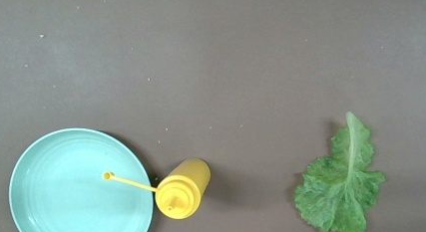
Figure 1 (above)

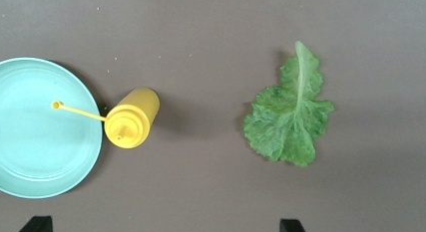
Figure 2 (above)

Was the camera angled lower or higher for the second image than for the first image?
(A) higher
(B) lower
(B) lower
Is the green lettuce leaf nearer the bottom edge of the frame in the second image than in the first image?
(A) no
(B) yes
(A) no
